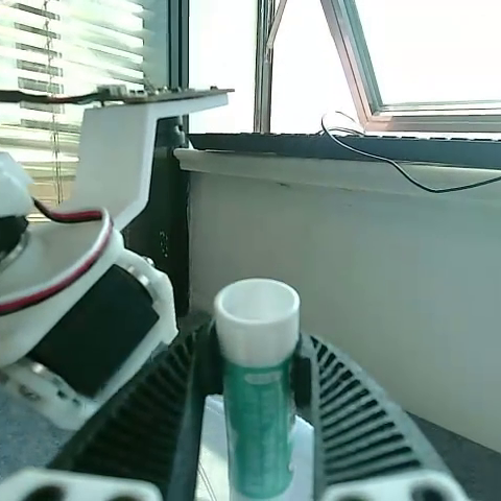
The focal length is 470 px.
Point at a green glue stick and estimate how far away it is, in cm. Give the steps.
Pixel: (255, 308)
Opposite edges: (223, 389), (290, 389)
Span in pixels = 290 − 223 = 67 px
Real span ≈ 1.7 cm
Distance from the camera = focal length × real span ÷ span in pixels = 470 × 1.7 ÷ 67 = 11.9 cm
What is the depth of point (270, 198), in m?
0.624
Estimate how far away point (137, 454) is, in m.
0.082
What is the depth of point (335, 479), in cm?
7.8
